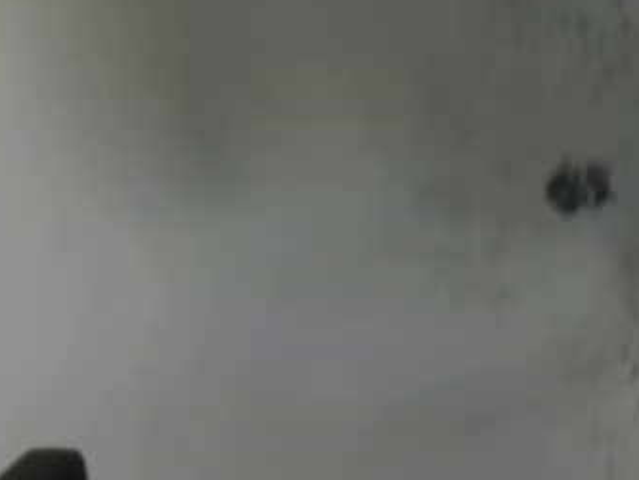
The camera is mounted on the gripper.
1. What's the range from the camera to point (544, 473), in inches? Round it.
Maybe 7in.
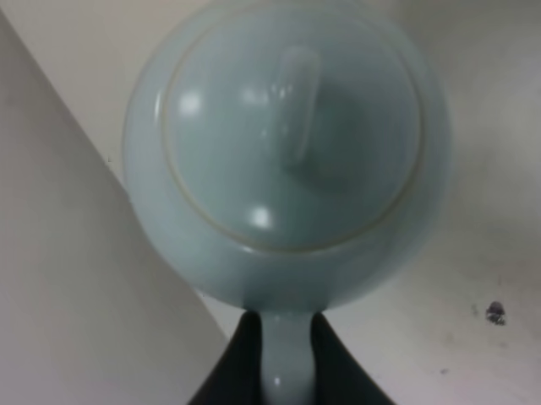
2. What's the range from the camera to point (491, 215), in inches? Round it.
Maybe 9in.
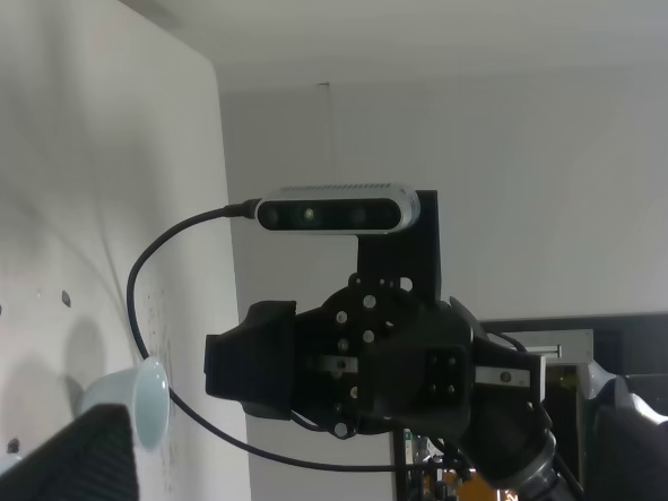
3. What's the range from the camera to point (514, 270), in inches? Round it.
Maybe 39in.
